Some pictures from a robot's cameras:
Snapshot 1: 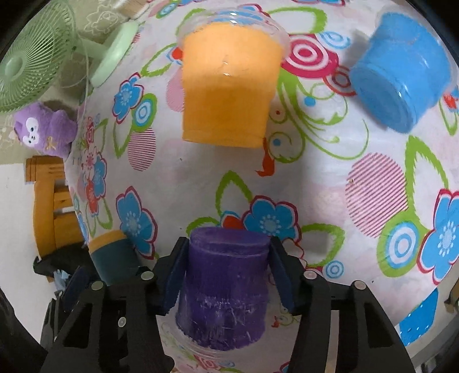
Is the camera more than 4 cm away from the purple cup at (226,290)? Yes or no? yes
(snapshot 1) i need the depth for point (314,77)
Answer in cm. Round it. about 10 cm
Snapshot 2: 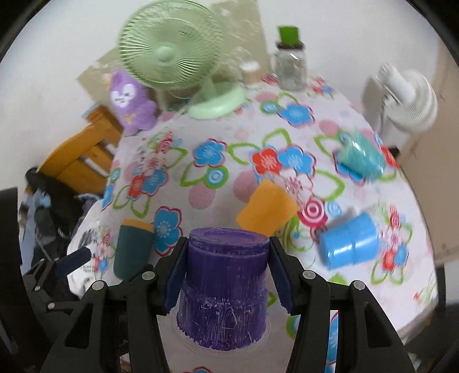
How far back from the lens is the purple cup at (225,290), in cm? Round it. about 8 cm
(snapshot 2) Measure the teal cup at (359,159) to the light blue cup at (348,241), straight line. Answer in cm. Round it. about 14 cm
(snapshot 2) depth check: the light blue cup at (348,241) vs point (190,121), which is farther point (190,121)
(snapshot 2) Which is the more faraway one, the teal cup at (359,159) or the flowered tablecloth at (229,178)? the flowered tablecloth
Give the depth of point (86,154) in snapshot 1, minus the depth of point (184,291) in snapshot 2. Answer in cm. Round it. 17 cm
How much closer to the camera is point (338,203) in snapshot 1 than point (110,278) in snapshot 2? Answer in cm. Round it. 18 cm
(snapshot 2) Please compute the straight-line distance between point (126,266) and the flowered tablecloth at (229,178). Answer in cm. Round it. about 24 cm
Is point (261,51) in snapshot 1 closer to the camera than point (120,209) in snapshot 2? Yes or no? yes
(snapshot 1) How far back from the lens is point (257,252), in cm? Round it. about 10 cm
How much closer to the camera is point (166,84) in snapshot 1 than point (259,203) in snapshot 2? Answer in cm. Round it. 6 cm
